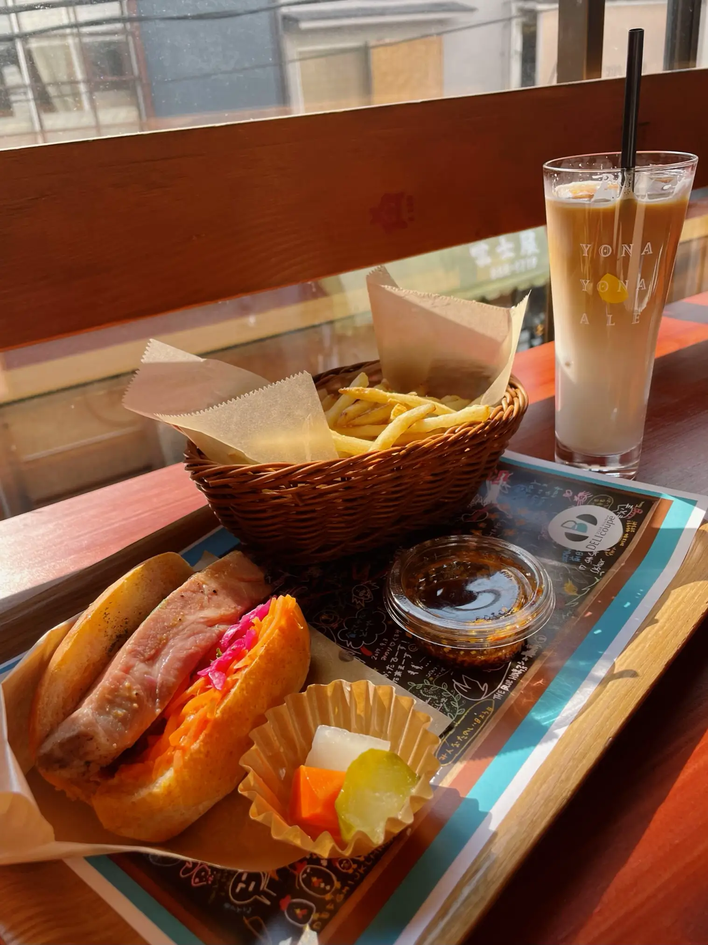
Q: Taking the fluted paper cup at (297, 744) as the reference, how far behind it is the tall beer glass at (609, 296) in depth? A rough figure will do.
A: 15 centimetres.
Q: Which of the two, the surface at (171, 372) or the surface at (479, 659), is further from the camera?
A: The surface at (171, 372).
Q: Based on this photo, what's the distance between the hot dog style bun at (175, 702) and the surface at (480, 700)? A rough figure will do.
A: 13 centimetres.
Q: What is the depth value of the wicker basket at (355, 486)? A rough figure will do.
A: 48 centimetres.
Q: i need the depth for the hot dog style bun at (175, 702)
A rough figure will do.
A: 42 centimetres.
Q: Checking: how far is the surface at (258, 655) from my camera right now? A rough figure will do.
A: 42 centimetres.
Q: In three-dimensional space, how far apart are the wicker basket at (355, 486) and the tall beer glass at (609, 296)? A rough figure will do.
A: 19 centimetres.
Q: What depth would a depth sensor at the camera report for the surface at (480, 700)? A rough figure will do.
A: 43 centimetres.
